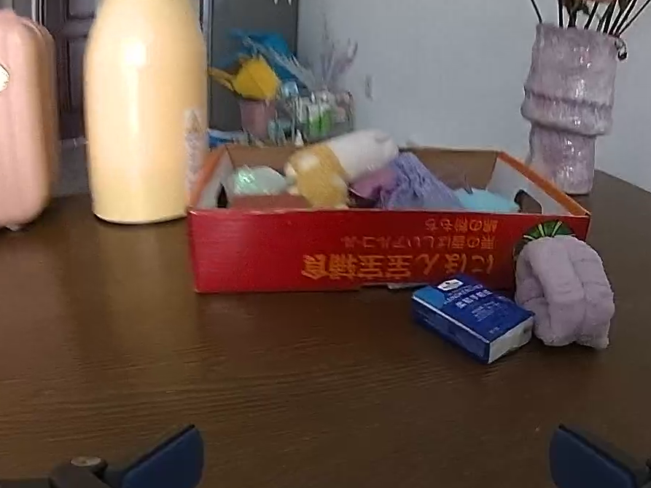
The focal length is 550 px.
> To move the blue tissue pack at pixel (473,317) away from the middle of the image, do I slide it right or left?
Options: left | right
right
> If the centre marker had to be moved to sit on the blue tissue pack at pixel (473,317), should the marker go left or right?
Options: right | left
right
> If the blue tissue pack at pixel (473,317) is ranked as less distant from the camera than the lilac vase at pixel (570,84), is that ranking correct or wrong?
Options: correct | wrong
correct
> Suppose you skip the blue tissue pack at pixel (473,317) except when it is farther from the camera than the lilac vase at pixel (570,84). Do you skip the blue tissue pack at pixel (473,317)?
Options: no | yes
yes
